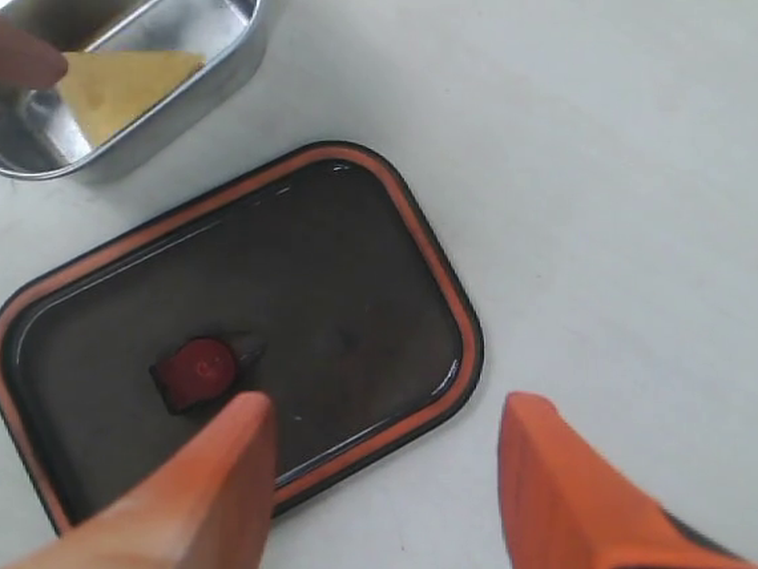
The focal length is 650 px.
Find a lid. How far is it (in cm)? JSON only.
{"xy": [301, 285], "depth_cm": 33.0}
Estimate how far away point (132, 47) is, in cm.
34.1
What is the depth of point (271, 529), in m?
0.323
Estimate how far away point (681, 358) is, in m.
0.334
